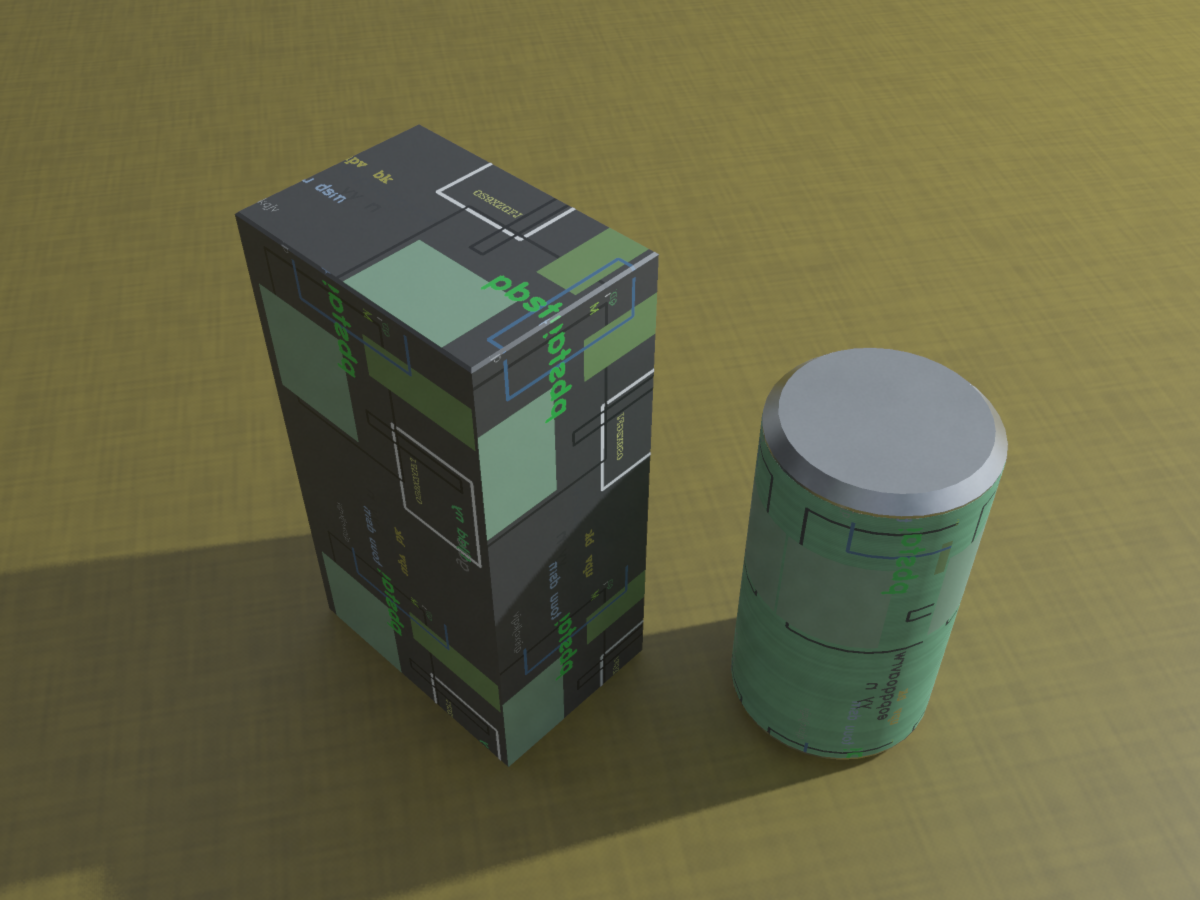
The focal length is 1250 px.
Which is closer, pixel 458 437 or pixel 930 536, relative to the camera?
pixel 458 437

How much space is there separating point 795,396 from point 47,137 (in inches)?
20.06

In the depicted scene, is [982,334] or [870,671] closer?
[870,671]

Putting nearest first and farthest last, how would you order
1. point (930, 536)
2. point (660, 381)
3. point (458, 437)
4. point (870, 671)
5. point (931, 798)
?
point (458, 437) < point (930, 536) < point (870, 671) < point (931, 798) < point (660, 381)

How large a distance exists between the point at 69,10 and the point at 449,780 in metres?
0.617

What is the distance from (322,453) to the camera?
1.217ft

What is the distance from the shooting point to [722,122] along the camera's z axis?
0.688 meters

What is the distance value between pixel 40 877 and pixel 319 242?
8.31 inches

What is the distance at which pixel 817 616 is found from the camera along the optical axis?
35.1cm

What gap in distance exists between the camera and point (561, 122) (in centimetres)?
68.8

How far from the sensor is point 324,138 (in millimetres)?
675

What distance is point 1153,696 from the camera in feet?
1.371

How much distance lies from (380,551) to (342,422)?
0.050 metres

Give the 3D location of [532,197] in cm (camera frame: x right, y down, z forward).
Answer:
(-1.8, -6.7, 33.2)

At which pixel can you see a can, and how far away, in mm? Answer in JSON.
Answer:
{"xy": [860, 546], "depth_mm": 326}

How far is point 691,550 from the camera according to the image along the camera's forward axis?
0.464m

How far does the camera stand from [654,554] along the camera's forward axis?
463 mm

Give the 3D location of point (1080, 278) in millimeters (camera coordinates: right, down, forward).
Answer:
(226, -81, 585)
